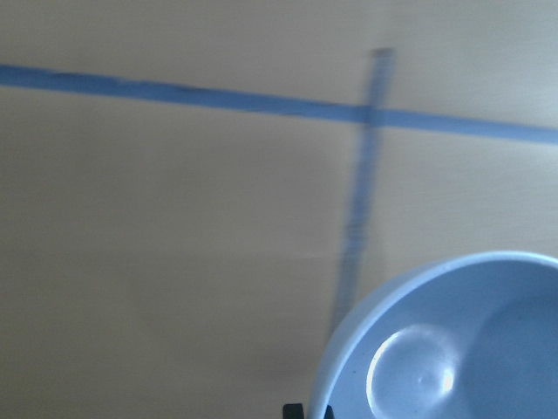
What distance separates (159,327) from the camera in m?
0.22

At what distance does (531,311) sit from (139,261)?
0.19 metres

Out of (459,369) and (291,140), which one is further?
(291,140)

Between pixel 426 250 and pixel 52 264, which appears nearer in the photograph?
pixel 52 264

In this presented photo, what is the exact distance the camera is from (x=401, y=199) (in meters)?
0.25

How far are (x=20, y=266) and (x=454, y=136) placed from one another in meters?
0.26

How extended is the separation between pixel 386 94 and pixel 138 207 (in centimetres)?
15.7

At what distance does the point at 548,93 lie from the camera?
0.904 ft

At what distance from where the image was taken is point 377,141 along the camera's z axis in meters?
0.24

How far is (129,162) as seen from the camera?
20.9 cm

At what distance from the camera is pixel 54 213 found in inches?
7.95

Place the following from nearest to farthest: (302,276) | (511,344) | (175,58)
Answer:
1. (511,344)
2. (175,58)
3. (302,276)

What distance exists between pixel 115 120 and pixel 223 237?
82 millimetres

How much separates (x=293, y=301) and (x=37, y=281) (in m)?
0.14

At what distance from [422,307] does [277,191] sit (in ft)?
0.32

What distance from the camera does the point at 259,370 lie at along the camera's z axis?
234 millimetres

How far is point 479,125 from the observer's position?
26.3cm

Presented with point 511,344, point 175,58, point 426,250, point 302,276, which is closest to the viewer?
point 511,344

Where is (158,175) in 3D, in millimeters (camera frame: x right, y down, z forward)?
(-64, -19, 213)

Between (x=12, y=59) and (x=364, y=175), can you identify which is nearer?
(x=12, y=59)

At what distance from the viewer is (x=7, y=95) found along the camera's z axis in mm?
194

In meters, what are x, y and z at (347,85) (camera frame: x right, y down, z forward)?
(0.040, -0.074, 0.237)

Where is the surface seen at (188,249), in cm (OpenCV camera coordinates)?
(-4.9, 2.0, 22.0)
